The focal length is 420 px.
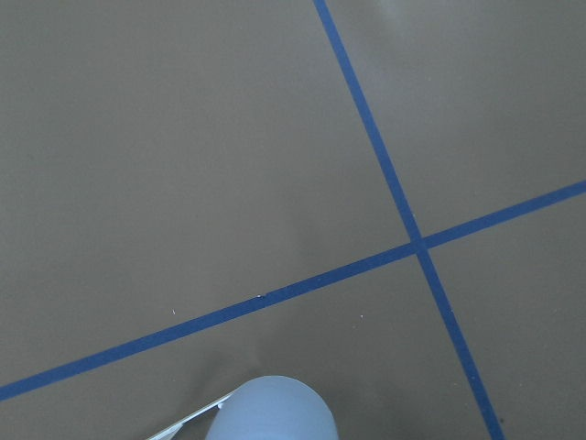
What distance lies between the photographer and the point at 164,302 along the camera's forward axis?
0.33 metres

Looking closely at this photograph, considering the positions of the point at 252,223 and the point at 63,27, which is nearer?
the point at 252,223

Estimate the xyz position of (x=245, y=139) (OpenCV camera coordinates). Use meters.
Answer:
(-0.040, -0.070, 0.362)

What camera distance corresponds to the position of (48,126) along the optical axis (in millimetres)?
358

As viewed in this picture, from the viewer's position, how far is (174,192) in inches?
13.79

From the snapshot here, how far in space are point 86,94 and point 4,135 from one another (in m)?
0.07

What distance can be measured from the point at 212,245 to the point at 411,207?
167 millimetres

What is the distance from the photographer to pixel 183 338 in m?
0.33

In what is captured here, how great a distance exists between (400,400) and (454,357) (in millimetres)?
54

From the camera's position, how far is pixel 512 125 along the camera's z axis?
0.37 m

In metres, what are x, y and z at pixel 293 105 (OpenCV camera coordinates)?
(0.000, -0.101, 0.370)

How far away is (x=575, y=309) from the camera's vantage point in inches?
13.48

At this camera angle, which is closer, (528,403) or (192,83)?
(528,403)

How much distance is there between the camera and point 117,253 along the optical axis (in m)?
0.34

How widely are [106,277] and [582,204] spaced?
399mm

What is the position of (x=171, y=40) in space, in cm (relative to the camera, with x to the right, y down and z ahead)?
(-10.8, -16.1, 37.8)

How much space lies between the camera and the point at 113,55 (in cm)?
37.3

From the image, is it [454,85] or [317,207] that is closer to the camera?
[317,207]

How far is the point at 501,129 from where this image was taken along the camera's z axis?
0.37m

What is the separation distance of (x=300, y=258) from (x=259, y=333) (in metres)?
0.07

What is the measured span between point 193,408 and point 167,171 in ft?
0.61
